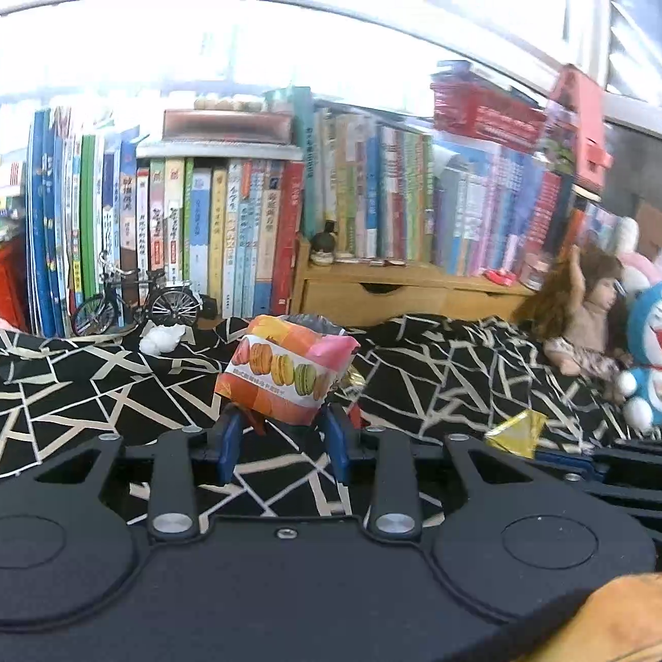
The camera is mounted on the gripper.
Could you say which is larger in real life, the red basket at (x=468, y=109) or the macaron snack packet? the red basket
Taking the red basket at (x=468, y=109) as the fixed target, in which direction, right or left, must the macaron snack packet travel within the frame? right
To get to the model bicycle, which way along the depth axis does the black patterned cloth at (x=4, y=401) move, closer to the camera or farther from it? farther
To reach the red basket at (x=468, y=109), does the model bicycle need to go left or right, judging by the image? right
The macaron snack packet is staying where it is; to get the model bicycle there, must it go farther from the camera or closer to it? closer
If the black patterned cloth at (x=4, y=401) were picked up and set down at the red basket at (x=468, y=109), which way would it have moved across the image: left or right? right
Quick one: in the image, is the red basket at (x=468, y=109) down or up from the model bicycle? up
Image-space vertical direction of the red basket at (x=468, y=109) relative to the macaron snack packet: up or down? up
